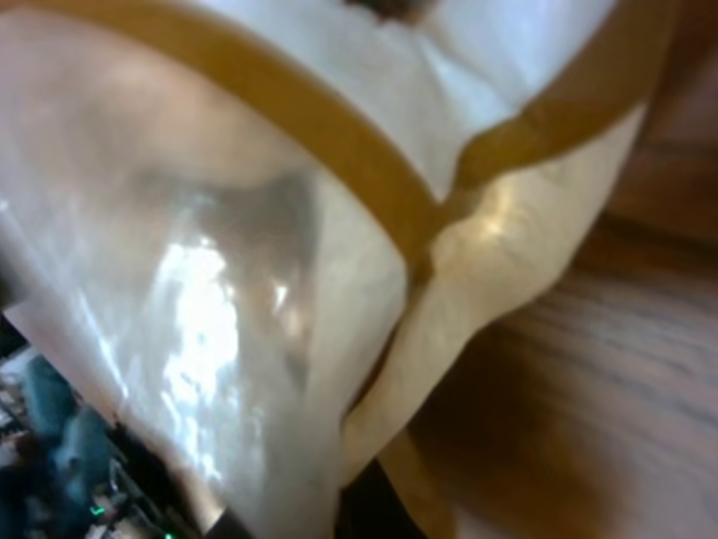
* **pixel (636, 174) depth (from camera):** 74 mm
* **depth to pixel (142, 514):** 405 mm
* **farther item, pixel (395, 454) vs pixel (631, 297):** pixel (395, 454)
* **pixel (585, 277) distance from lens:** 88 mm
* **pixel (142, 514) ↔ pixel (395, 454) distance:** 348 mm
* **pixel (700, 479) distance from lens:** 94 mm
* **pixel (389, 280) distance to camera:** 105 mm
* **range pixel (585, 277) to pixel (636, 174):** 21 mm
